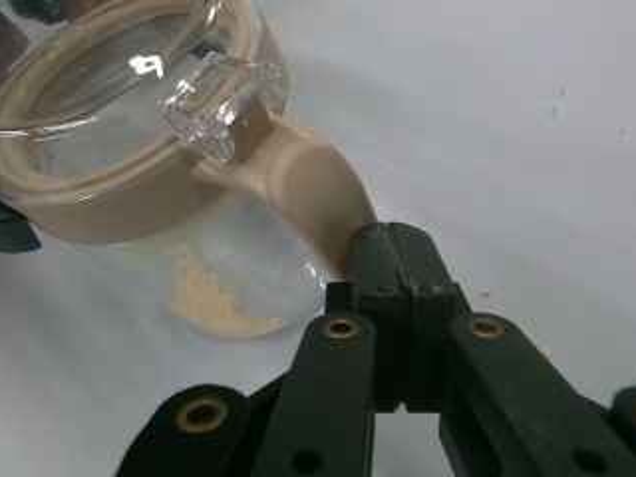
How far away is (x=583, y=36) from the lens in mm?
196

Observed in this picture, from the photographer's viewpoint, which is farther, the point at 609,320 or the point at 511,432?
the point at 609,320

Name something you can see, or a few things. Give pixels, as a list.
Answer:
- clear lid latch (215, 104)

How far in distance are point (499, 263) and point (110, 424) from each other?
15.7 centimetres

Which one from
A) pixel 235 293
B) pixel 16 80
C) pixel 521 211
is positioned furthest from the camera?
pixel 235 293

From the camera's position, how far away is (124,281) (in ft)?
0.67

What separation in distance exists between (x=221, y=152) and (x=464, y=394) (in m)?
0.06

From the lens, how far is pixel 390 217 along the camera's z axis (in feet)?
0.58

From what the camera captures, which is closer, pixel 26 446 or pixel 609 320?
pixel 609 320

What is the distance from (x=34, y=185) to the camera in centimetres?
10.1

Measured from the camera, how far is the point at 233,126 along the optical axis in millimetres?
78

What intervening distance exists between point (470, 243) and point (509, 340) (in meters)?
0.10

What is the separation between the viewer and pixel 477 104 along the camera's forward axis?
19.3 centimetres

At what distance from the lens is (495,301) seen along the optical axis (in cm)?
14.5

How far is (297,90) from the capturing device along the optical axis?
0.24 m

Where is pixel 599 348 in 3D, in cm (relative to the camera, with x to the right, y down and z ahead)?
(8.8, 3.5, 12.8)

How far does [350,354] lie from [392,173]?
0.14 metres

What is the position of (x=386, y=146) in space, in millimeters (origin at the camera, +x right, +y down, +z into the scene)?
(32, -42, 197)
